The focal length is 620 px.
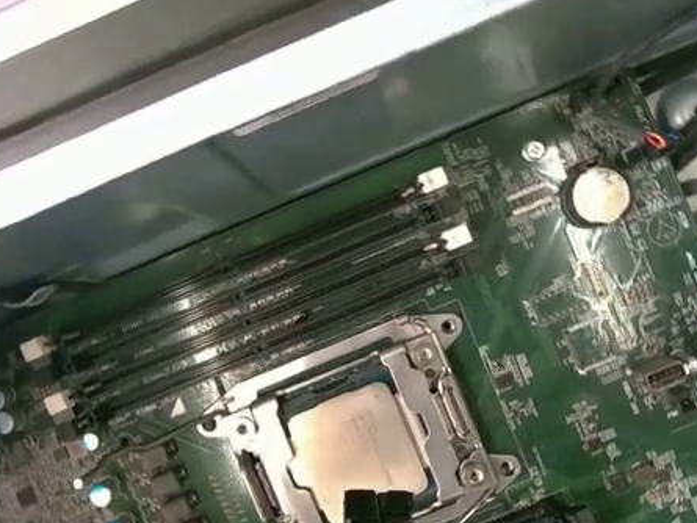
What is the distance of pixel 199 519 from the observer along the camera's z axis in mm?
222

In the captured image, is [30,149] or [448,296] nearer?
[30,149]

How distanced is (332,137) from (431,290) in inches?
3.40

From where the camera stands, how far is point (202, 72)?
2.99 inches

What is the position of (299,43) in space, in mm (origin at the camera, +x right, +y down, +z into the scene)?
(-6, -26, 76)

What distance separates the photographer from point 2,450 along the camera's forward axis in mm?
225

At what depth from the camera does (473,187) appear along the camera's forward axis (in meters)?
0.224

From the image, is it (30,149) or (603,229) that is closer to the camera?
(30,149)

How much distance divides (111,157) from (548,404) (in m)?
0.191

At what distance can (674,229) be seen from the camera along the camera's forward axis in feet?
0.735

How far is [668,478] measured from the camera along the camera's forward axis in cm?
22.3

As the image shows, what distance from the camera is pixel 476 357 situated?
0.736 ft

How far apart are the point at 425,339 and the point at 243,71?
0.515 feet

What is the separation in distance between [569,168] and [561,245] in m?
0.028

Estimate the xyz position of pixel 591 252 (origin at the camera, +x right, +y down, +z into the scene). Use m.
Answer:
(0.087, -0.003, 0.224)

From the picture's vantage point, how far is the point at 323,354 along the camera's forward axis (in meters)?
0.223

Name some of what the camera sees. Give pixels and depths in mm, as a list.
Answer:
- coin battery (600, 193): 218 mm
- cpu (350, 445): 216 mm
- cover (434, 368): 219 mm
